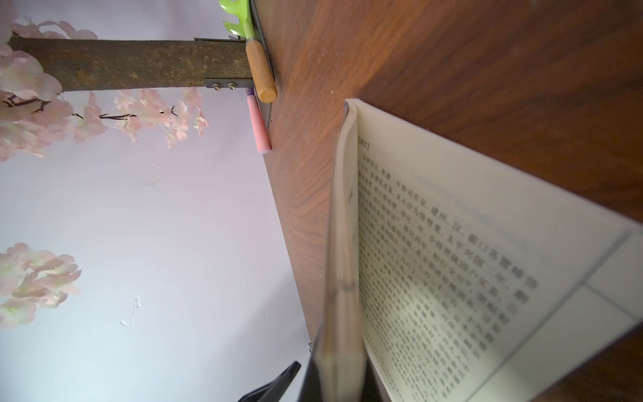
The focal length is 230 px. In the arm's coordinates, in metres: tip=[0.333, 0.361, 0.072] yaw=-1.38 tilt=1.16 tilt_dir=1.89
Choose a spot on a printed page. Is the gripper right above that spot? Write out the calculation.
Printed page: at (452, 244)
Spot straight below the gripper: (428, 285)
Offset right in the image ≈ 0.004 m
Offset up in the image ≈ 0.029 m
Image right, in the arm's axes = (cos(yaw), sin(yaw)) = (cos(-1.38), sin(-1.38)) = (0.190, -0.982)
Image up, in the arm's axes = (-sin(yaw), cos(yaw)) = (0.982, 0.190)
Move = offset right × image right + offset up × image up = 0.004 × (0.190, -0.982) + 0.029 × (0.982, 0.190) = (0.029, 0.002) m
Target = tip + move = (0.333, 0.361) + (0.029, 0.002) = (0.362, 0.363) m
Length of the move = √(0.029² + 0.002²) = 0.029 m
Lined up (within 0.02 m)? 0.029 ≥ 0.02, so no
